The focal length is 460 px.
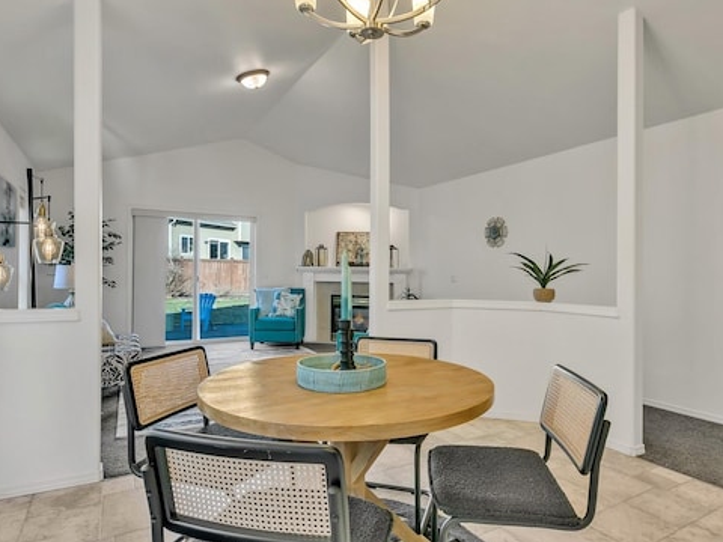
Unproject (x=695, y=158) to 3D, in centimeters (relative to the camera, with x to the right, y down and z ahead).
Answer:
(264, -89, 355)

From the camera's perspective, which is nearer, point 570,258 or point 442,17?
point 442,17

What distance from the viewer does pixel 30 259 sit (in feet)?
15.9

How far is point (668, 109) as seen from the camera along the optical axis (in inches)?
139

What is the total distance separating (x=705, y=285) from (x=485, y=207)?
2763mm

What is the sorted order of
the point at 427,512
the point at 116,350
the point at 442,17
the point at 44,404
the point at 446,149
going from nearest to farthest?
1. the point at 427,512
2. the point at 44,404
3. the point at 442,17
4. the point at 116,350
5. the point at 446,149

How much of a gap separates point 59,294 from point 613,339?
6208 mm

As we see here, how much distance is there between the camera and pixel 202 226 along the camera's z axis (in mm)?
7093

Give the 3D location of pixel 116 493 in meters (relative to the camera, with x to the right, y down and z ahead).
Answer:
(-1.22, 1.11, 2.35)

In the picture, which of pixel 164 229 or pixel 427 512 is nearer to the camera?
pixel 427 512

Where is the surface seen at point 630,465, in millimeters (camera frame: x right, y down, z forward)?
(1547, 1121, 2592)

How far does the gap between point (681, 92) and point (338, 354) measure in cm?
337

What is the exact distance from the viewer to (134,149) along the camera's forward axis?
5.96 m

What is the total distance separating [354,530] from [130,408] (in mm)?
943

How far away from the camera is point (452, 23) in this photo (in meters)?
3.31

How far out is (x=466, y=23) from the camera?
327 centimetres

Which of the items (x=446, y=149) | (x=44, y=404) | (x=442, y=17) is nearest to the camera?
(x=44, y=404)

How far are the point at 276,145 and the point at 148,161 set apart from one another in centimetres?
175

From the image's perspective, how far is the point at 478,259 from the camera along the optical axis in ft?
19.6

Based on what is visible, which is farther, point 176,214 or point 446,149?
point 176,214

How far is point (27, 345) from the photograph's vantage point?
2.34m

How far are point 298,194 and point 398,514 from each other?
5.79m

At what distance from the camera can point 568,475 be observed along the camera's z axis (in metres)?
2.46
